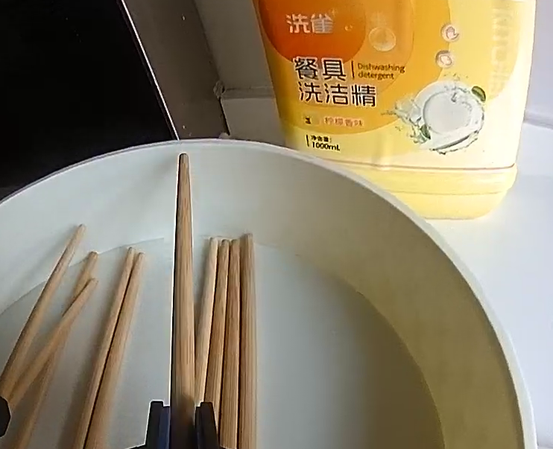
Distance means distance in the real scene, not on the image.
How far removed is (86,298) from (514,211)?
0.859 ft

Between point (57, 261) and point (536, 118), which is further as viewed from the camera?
point (536, 118)

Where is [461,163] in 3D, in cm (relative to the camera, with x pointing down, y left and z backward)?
(-3.5, -9.9, -22.9)

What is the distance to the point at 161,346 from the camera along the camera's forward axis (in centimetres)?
20.0

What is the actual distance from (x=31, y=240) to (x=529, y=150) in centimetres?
31.9

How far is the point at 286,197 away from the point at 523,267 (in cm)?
14.3

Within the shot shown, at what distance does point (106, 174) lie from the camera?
0.22 meters

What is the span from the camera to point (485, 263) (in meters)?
0.24

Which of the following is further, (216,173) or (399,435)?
(216,173)

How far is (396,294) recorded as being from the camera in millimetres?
184

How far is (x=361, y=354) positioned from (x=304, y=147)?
114 mm

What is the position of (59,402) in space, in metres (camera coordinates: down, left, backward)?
(0.081, 0.099, -0.183)

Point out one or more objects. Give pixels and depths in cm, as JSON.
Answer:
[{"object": "wide white plate", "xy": [496, 371], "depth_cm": 12.2}, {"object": "yellow dish-soap jug", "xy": [391, 28], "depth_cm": 18.5}]

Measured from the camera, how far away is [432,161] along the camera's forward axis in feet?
0.76

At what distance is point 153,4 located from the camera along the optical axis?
0.24 m

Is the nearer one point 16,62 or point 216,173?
point 216,173

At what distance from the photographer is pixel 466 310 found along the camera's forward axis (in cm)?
14.0

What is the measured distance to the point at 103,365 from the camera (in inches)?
7.58
